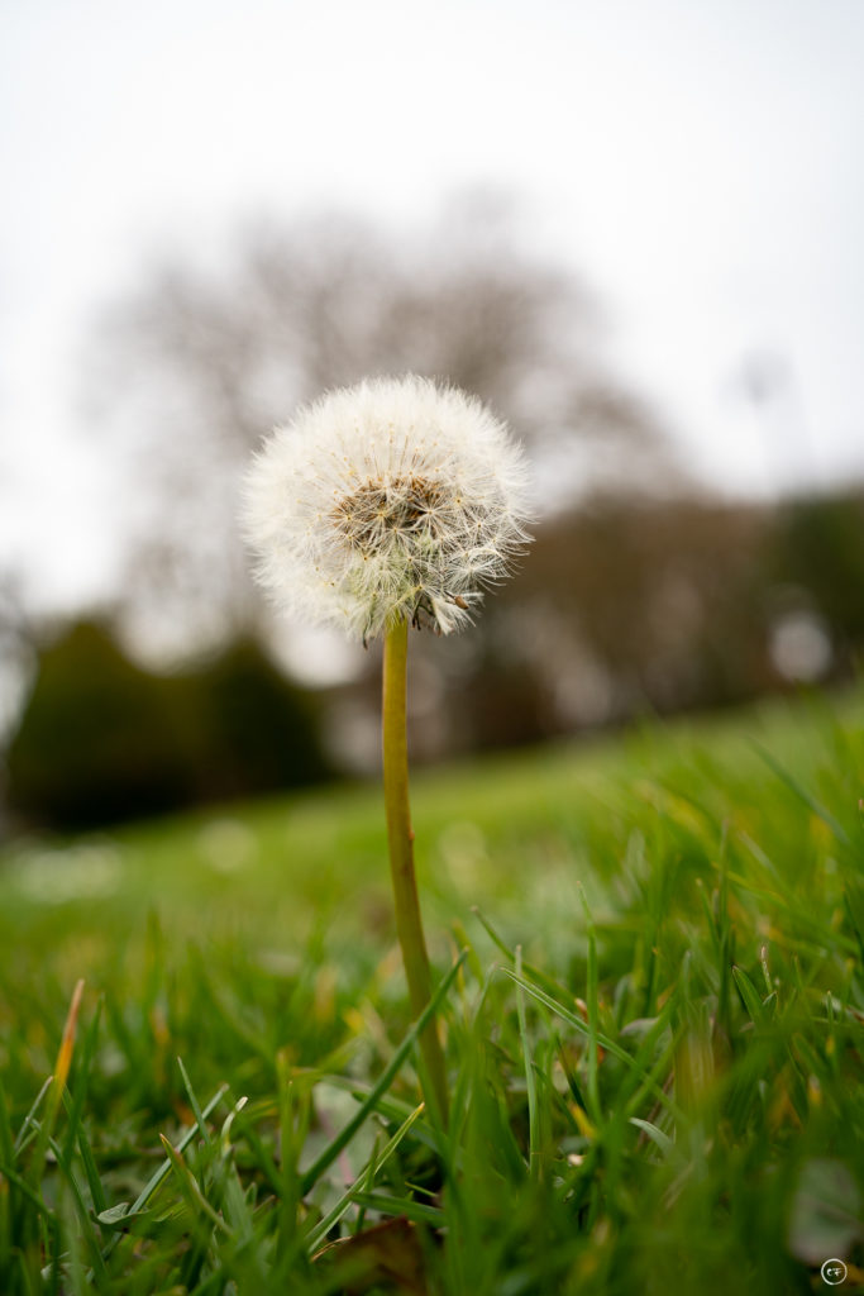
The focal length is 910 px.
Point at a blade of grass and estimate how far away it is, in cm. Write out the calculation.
Position in the image: (381, 1082)
Edges: (304, 1194), (467, 951)
Span in the image = sqrt((467 - 304)^2 + (1194 - 951)^2) = 293 px
Actual span: about 4.4 cm
Depth = focal length * actual span / span in the image = 910 * 4.4 / 293 = 13.7 cm
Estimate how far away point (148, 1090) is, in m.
0.21
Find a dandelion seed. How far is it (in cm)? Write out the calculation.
Position in the image: (390, 561)
Edges: (380, 380), (437, 1116)
Span in the image = sqrt((437 - 380)^2 + (1116 - 380)^2) = 738 px
Actual span: about 13.6 cm
Depth = focal length * actual span / span in the image = 910 * 13.6 / 738 = 16.8 cm
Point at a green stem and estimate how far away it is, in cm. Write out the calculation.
Position in the image: (406, 858)
Edges: (386, 633), (440, 1119)
Span in the image = sqrt((440 - 386)^2 + (1119 - 633)^2) = 489 px
Actual span: about 8.3 cm
Depth = focal length * actual span / span in the image = 910 * 8.3 / 489 = 15.4 cm
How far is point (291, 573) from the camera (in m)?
0.17
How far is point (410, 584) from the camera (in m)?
0.16
